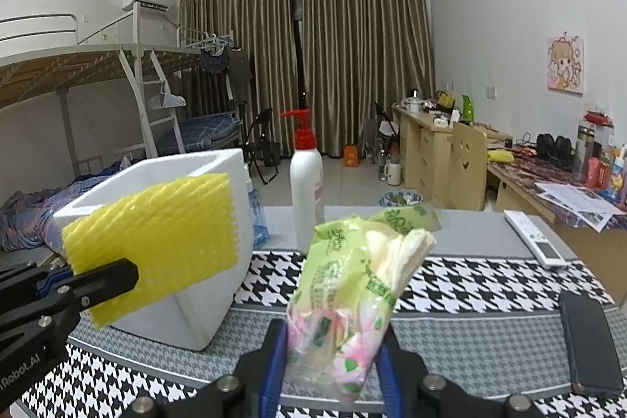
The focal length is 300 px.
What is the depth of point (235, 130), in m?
3.32
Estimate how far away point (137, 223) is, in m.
0.13
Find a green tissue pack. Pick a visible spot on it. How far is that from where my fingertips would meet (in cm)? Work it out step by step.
Where the fingertips would meet: at (332, 333), depth ≈ 12.9 cm
Green tissue pack: at (353, 288), depth ≈ 11.1 cm
Ahead = object depth − fingertip depth = 11.1 − 12.9 = -1.8 cm
Right of the fingertips ≈ 0.8 cm
Down from the fingertips ≈ -2.3 cm
Distance = √(ahead² + right² + down²) = √((-1.8)² + 0.8² + (-2.3)²) = 3.0 cm
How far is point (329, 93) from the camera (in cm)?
331.5
